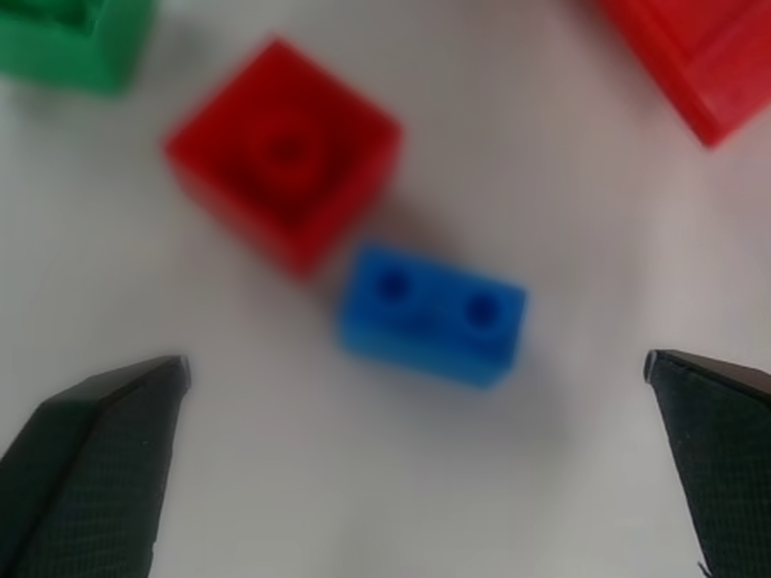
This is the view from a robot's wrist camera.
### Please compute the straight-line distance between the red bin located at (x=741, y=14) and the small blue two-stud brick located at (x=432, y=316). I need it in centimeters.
Estimated: 8.0 cm.

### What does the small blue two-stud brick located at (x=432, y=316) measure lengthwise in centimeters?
It's 3.3 cm long.

